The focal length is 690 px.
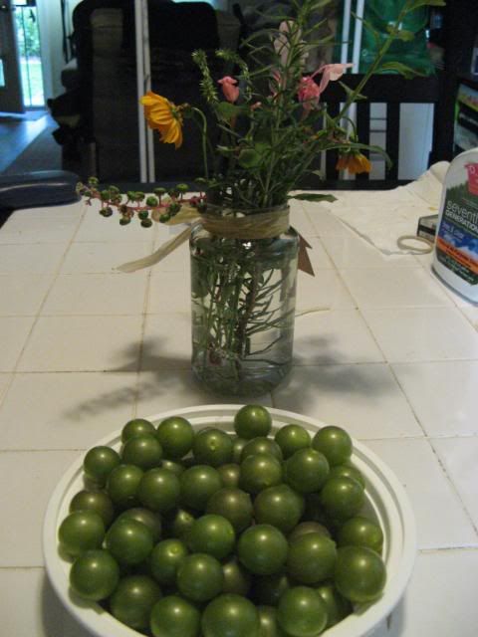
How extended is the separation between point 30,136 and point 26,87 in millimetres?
1028

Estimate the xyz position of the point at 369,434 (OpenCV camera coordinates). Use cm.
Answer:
(14, 12, 72)

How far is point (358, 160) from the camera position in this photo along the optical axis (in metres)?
0.69

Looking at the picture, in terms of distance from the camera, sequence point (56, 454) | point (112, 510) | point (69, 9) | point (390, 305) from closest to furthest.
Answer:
point (112, 510) < point (56, 454) < point (390, 305) < point (69, 9)

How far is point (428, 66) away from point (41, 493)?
2295 mm

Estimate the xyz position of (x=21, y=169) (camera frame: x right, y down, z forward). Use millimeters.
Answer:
(-1225, -838, 3908)

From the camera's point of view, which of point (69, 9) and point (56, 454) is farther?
point (69, 9)

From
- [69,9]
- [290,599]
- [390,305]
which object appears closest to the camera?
[290,599]

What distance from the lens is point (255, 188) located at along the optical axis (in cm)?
67

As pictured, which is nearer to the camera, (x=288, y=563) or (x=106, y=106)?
(x=288, y=563)

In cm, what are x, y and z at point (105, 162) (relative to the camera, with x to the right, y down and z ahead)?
(-59, -69, 306)

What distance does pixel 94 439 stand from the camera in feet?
2.32

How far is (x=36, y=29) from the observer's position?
5398mm

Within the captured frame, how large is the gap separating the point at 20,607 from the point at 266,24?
2.19m

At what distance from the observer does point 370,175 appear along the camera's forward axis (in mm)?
3008

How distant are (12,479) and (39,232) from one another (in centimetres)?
73

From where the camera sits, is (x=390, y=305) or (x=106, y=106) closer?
(x=390, y=305)

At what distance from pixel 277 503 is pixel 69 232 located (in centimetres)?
93

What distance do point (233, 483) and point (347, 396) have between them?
1.00 feet

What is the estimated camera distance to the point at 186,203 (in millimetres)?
700

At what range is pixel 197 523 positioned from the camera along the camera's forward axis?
0.46 m

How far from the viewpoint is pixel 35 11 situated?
5.33 meters

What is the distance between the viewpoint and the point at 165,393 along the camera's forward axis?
31.3 inches
